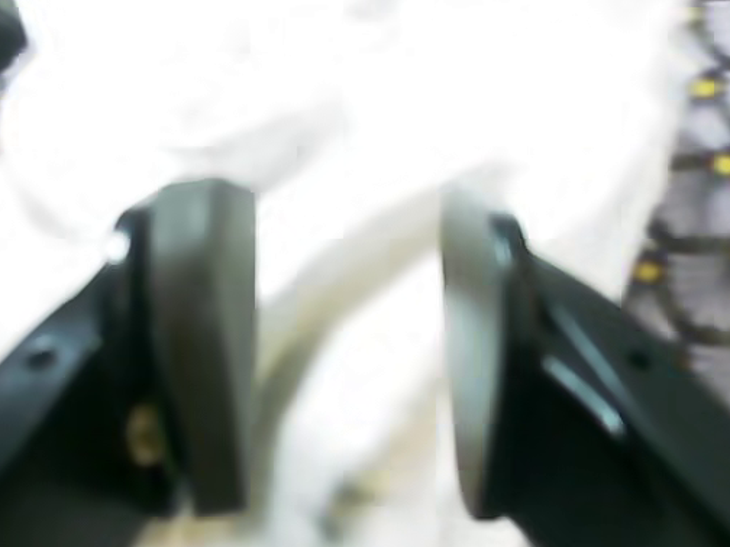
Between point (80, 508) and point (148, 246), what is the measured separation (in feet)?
0.10

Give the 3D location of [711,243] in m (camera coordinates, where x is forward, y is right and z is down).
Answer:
(0.231, 0.099, -0.008)

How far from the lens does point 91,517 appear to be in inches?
3.29

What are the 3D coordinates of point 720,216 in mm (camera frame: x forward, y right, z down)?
(233, 103, -16)

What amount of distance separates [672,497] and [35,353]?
6.3 cm

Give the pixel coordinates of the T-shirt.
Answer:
[287,38]

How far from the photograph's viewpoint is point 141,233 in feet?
0.31

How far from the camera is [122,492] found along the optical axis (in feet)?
0.30

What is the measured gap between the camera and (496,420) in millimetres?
89

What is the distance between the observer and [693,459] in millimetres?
67

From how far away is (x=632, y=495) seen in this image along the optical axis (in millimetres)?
72

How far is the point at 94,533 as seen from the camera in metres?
0.08

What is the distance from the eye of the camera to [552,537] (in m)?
0.09

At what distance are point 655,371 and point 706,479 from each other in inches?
0.66
